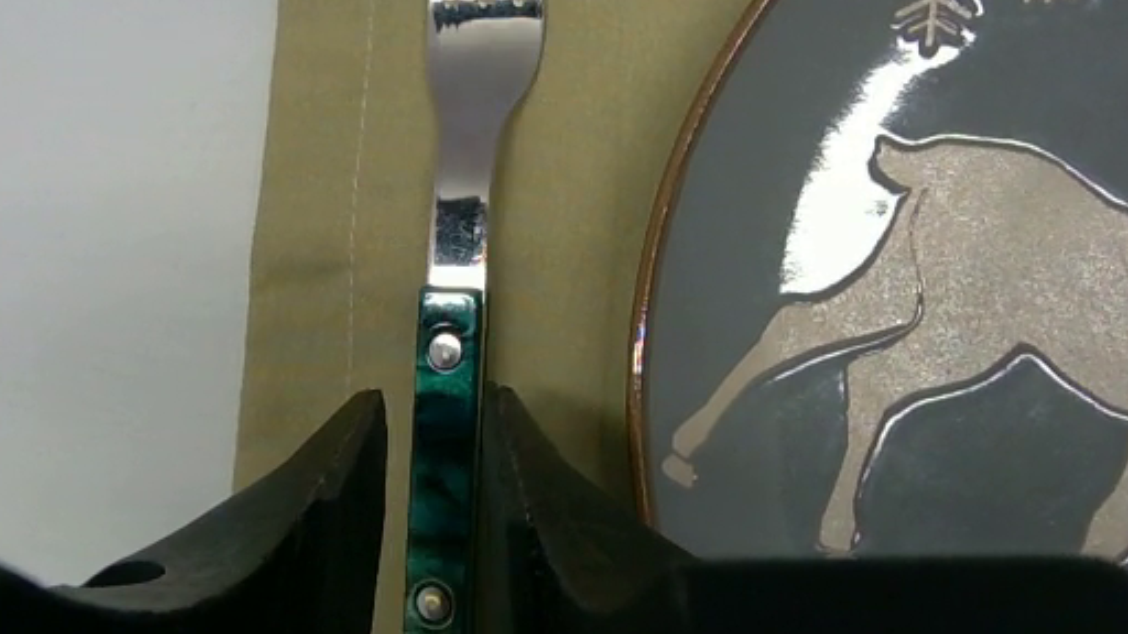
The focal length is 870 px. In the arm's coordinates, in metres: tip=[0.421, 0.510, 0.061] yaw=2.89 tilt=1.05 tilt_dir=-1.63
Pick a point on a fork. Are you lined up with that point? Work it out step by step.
Fork: at (481, 7)
Where the gripper would land if lowered straight down: (452, 412)
Gap right in the picture ≈ 0.007 m
Gap up in the picture ≈ 0.078 m
Picture right, in the arm's axes = (cos(yaw), sin(yaw)) = (cos(2.89), sin(2.89)) = (-0.969, 0.249)
Picture up, in the arm's axes = (-sin(yaw), cos(yaw)) = (-0.249, -0.969)
Move = gap right × picture right + gap up × picture up = 0.007 × (-0.969, 0.249) + 0.078 × (-0.249, -0.969) = (-0.026, -0.074) m
New position = tip + move = (0.421, 0.510) + (-0.026, -0.074) = (0.395, 0.436) m
Distance to move = √((-0.026)² + (-0.074)²) = 0.078 m
Lined up (within 0.02 m)? 0.078 ≥ 0.02, so no
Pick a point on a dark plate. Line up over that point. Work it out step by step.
Dark plate: at (922, 274)
Where the gripper would land if lowered straight down: (452, 412)
Gap right in the picture ≈ 0.079 m
Gap up in the picture ≈ 0.020 m
Picture right, in the arm's axes = (cos(yaw), sin(yaw)) = (cos(2.89), sin(2.89)) = (-0.969, 0.249)
Picture up, in the arm's axes = (-sin(yaw), cos(yaw)) = (-0.249, -0.969)
Move = gap right × picture right + gap up × picture up = 0.079 × (-0.969, 0.249) + 0.020 × (-0.249, -0.969) = (-0.082, 0.000) m
New position = tip + move = (0.421, 0.510) + (-0.082, 0.000) = (0.339, 0.510) m
Distance to move = √((-0.082)² + 0.000²) = 0.082 m
Lined up already (within 0.02 m)? 0.082 ≥ 0.02, so no
